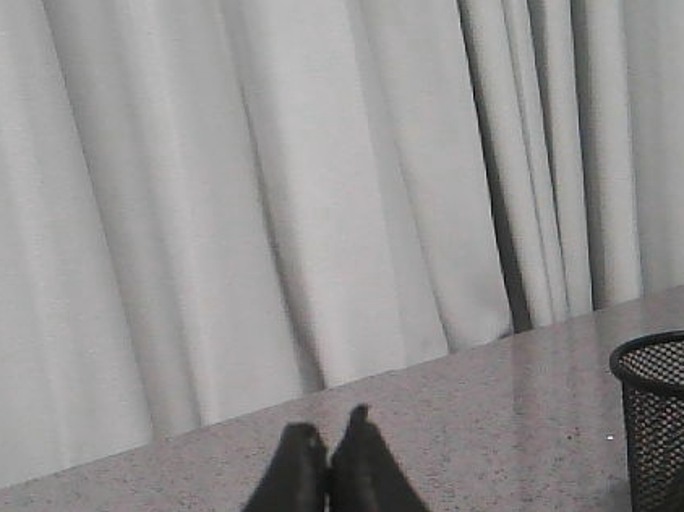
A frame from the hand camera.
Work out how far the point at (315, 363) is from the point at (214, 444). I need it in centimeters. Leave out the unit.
13.1
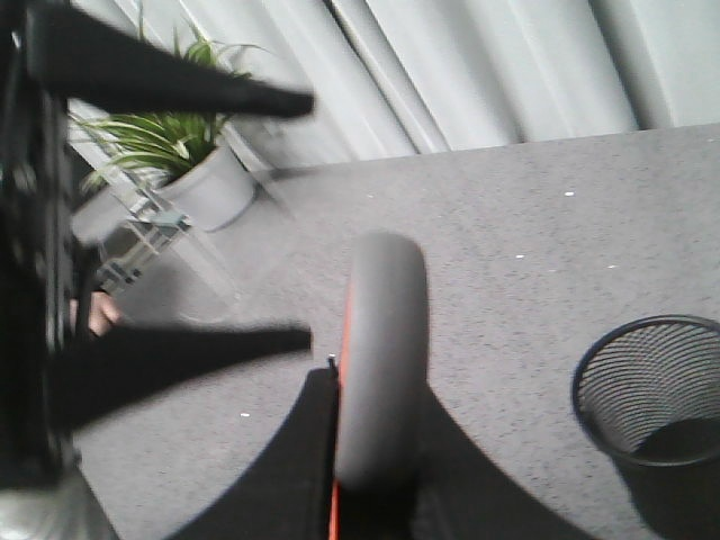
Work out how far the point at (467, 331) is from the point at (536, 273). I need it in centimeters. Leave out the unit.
8.6
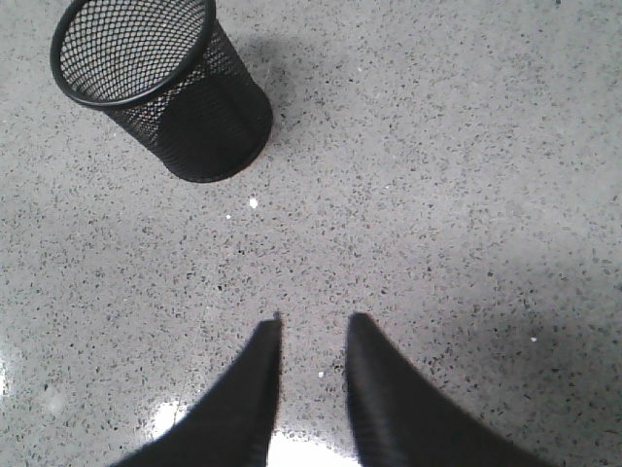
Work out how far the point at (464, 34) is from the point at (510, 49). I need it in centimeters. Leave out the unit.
3.0
